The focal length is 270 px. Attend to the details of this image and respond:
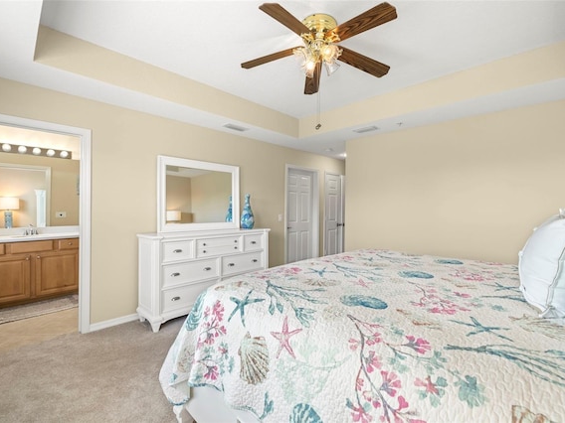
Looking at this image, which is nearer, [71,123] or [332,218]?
[71,123]

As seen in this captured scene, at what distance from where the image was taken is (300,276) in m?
1.66

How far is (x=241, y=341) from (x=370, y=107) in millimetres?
3058

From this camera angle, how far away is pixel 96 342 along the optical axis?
255 cm

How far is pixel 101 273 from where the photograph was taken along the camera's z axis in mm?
2885

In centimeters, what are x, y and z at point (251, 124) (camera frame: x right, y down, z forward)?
(-39, -110, 347)

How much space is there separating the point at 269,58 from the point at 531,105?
2768 millimetres

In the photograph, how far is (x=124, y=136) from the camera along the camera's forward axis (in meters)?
3.00

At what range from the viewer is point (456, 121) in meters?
3.19

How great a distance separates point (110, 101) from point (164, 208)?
1201 mm

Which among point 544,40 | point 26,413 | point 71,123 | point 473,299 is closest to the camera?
point 473,299

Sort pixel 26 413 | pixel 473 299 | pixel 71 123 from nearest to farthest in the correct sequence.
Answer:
pixel 473 299, pixel 26 413, pixel 71 123

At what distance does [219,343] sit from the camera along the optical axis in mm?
1284

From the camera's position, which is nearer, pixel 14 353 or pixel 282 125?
pixel 14 353

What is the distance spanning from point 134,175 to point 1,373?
6.27 ft

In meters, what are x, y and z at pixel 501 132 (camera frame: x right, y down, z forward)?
(2.40, -0.86, 2.87)

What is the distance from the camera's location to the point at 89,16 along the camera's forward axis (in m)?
2.01

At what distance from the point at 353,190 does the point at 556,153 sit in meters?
2.31

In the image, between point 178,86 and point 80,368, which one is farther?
point 178,86

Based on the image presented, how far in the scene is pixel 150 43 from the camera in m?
2.31

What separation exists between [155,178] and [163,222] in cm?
52

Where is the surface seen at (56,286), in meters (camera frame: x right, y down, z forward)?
(-2.93, 0.98, 3.70)

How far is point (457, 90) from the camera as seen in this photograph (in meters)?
2.64
